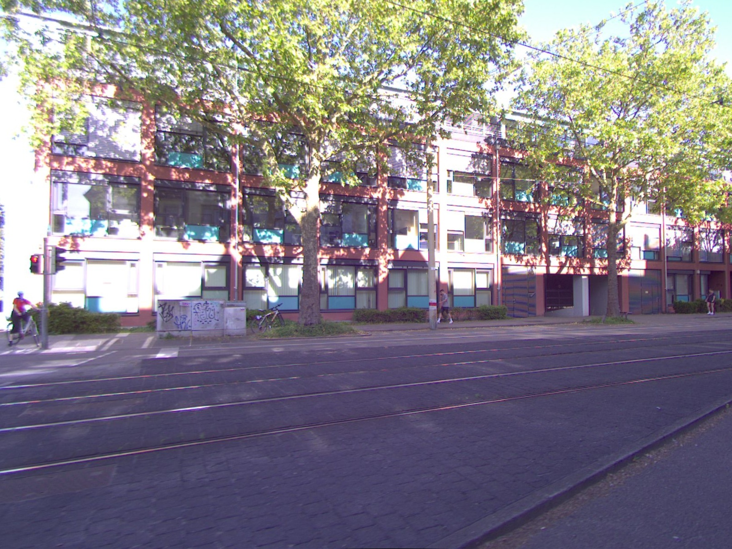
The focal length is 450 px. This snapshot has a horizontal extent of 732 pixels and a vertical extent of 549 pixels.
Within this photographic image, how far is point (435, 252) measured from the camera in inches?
1006

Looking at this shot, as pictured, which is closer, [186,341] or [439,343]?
[439,343]

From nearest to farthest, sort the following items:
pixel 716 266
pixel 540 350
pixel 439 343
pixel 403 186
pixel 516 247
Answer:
pixel 540 350 < pixel 439 343 < pixel 403 186 < pixel 516 247 < pixel 716 266

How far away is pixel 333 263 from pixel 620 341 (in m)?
15.3

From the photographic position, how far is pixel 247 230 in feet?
74.2

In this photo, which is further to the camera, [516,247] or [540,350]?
[516,247]

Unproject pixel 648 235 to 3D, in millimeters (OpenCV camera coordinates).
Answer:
(20863, -2791, 31959)

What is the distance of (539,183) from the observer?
93.1 ft

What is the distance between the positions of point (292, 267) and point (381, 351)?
13696 millimetres

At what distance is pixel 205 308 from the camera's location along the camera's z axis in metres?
17.3

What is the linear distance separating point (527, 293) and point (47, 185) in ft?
82.8

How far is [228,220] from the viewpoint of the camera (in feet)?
71.4

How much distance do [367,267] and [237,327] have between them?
9.11 metres

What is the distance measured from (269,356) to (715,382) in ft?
26.1

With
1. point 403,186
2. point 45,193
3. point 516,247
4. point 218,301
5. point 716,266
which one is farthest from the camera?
point 716,266

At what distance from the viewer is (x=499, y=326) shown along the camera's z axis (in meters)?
19.4

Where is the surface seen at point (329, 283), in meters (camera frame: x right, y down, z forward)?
(-1.87, 0.45, 23.89)

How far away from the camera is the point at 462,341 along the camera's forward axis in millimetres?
11981

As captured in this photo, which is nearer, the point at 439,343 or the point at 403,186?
the point at 439,343

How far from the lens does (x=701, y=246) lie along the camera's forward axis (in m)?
34.0

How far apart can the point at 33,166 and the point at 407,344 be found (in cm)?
1745

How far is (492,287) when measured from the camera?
88.0 ft

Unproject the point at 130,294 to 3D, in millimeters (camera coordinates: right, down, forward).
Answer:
(-10396, 862, 20766)
